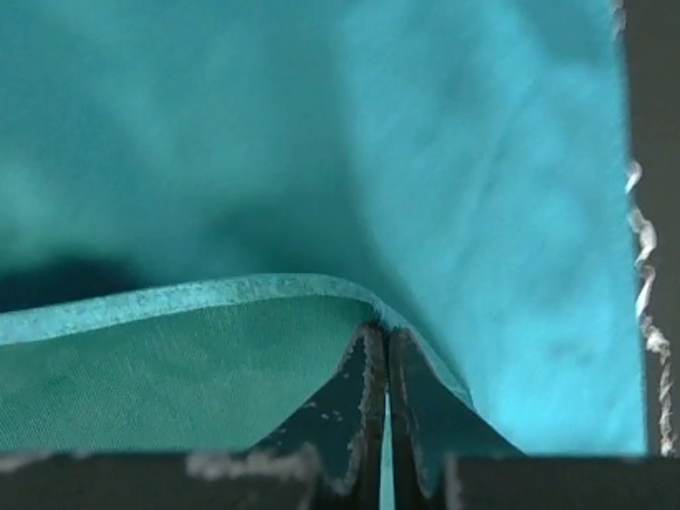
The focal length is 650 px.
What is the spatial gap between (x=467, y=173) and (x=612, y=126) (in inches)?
1.98

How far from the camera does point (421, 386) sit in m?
0.102

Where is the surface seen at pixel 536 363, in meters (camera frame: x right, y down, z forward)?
(0.063, 0.034, 0.201)

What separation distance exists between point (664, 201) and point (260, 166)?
131 mm

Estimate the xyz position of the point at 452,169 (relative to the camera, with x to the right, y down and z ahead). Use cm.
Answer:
(3.1, -2.4, 17.8)

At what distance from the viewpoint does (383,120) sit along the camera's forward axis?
6.65 inches

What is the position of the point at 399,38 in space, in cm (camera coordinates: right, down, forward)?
(1.5, -5.5, 16.5)

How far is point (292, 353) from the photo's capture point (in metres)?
0.160

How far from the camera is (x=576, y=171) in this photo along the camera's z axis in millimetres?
189

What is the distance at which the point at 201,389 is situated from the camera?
154 millimetres

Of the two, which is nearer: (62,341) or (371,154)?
(62,341)

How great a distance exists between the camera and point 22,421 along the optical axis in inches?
5.70

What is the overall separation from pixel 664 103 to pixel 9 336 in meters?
0.188

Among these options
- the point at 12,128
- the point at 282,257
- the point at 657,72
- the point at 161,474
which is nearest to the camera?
the point at 161,474

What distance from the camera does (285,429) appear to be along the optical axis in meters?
0.087

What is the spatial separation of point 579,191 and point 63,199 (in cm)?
14.1

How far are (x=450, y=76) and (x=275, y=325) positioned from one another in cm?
8.0

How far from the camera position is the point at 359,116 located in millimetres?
167

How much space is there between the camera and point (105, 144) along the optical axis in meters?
0.151

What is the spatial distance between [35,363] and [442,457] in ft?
0.345

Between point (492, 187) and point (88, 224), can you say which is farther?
point (492, 187)

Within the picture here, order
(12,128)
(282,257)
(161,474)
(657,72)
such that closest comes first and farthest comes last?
(161,474)
(12,128)
(282,257)
(657,72)

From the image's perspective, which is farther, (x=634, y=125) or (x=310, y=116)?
(x=634, y=125)
